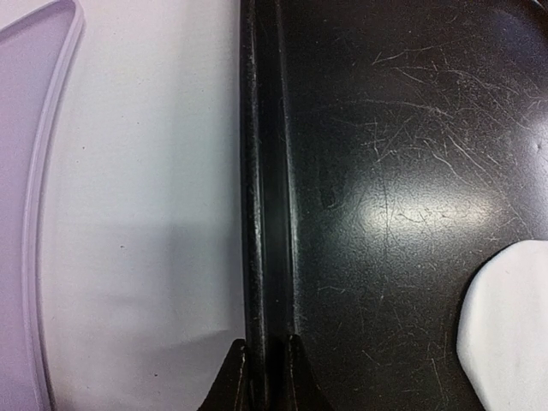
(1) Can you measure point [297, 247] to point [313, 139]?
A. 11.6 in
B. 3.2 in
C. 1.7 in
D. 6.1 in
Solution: C
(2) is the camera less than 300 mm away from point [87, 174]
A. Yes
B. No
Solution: A
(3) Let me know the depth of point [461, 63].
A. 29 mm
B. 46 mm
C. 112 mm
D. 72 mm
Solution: C
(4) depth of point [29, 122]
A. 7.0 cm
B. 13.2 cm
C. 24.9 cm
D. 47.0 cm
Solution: B
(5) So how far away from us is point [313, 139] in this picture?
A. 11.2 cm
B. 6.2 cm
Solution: A
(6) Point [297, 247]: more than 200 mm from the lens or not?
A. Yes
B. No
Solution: B
